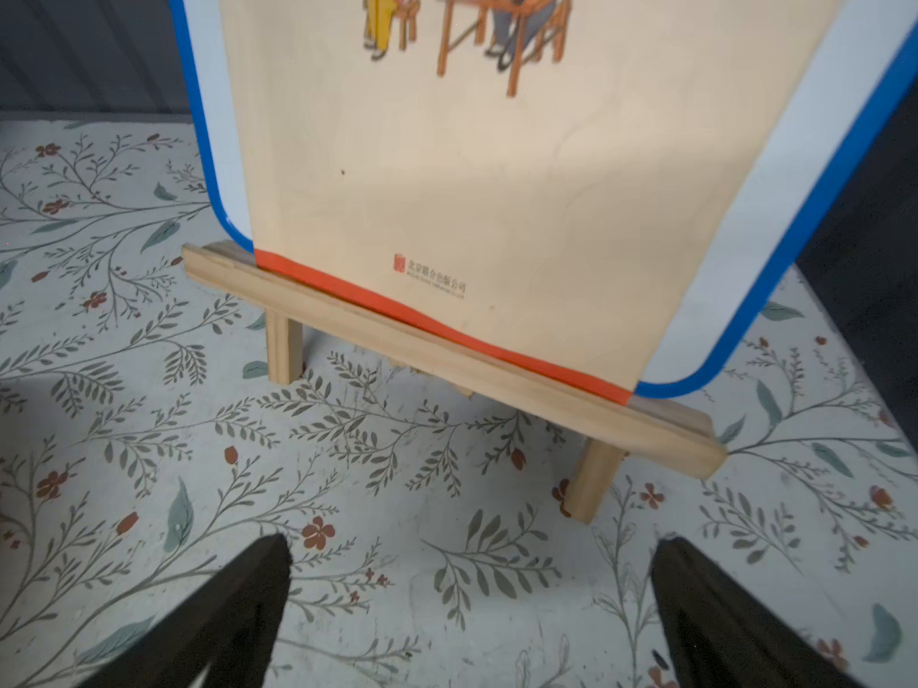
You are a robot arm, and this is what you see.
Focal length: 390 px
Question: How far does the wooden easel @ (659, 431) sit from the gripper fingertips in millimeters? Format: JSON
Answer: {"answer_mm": 79}

